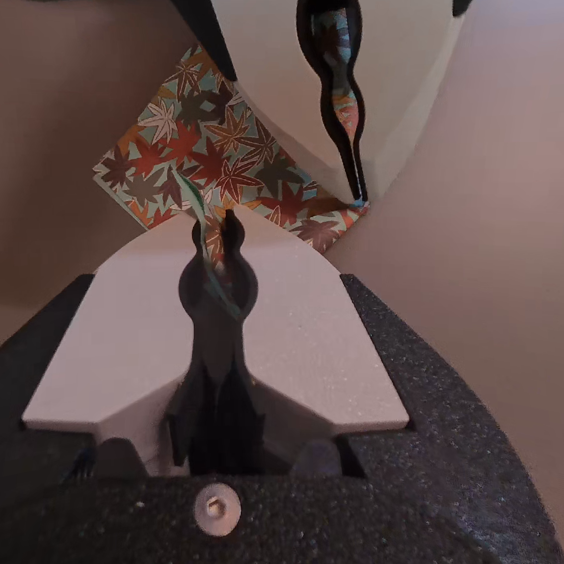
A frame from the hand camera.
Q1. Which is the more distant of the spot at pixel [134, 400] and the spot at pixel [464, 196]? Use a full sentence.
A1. Comparing the spot at pixel [464, 196] and the spot at pixel [134, 400], the more distant object is the spot at pixel [464, 196].

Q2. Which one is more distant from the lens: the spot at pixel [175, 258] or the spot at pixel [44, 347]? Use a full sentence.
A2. As for the spot at pixel [175, 258] and the spot at pixel [44, 347], the farther away is the spot at pixel [175, 258].

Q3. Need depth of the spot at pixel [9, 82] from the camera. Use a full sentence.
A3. In camera coordinates, the spot at pixel [9, 82] has a depth of 6.4 in.

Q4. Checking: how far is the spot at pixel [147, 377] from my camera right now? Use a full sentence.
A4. Measured from the camera, the spot at pixel [147, 377] is 2.8 in away.

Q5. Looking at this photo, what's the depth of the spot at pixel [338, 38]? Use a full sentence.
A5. Looking through the camera, the spot at pixel [338, 38] is about 5.9 in away.

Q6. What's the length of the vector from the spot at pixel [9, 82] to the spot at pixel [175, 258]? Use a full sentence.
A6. In the real scene, the spot at pixel [9, 82] and the spot at pixel [175, 258] are separated by 6.0 in, point to point.

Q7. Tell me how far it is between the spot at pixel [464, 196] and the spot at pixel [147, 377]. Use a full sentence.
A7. The straight-line distance between the spot at pixel [464, 196] and the spot at pixel [147, 377] is 4.7 in.

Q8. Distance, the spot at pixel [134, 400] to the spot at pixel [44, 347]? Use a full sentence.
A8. A string stretched from the spot at pixel [134, 400] to the spot at pixel [44, 347] would measure 0.9 in.

